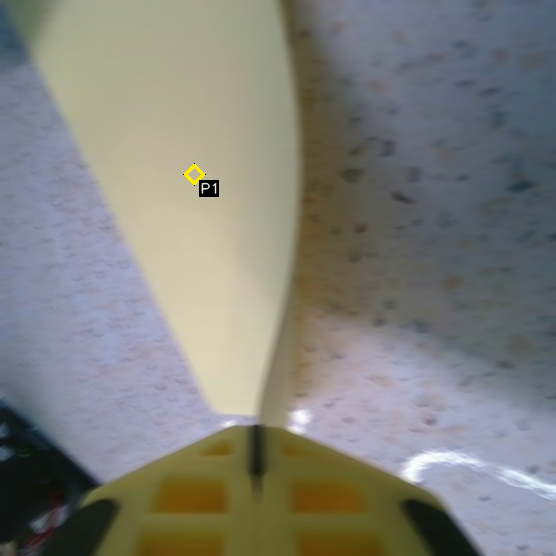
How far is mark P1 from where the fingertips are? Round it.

0.07 metres

